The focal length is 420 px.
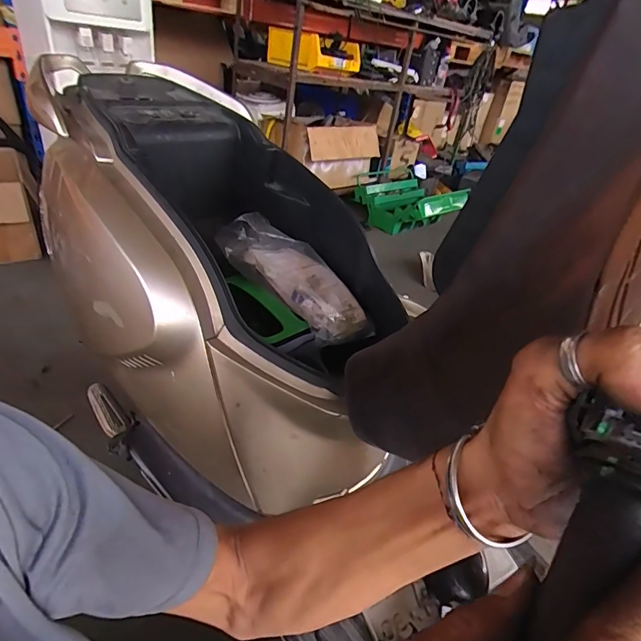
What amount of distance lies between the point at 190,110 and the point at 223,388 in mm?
510

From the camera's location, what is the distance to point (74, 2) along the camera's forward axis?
3.578 ft

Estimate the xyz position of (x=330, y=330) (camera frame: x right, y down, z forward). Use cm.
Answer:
(1.4, 1.5, 61.0)

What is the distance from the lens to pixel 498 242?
0.217m

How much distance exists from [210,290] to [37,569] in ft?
1.068

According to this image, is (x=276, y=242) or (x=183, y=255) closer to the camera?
(x=183, y=255)

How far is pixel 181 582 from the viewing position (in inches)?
10.69

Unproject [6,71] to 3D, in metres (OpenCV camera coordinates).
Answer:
(-1.301, -1.032, 1.724)

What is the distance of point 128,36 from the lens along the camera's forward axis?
1.250 meters

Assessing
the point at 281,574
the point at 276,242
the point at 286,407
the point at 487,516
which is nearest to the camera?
the point at 487,516

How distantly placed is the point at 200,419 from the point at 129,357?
125mm

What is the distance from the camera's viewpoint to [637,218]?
0.201 m

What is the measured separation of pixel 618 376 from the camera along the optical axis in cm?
13.3

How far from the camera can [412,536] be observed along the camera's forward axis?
0.230 metres

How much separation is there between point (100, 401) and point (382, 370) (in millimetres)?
485

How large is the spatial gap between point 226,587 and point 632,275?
0.339 m

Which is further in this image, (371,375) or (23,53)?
(23,53)

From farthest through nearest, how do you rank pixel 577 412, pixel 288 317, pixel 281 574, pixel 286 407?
pixel 288 317 → pixel 286 407 → pixel 281 574 → pixel 577 412

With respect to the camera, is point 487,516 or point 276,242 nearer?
point 487,516

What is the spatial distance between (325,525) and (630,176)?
0.257 meters

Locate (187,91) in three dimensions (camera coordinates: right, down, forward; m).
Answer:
(-0.261, -0.447, 0.813)

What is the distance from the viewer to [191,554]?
0.905 ft

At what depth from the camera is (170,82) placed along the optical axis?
0.820 meters
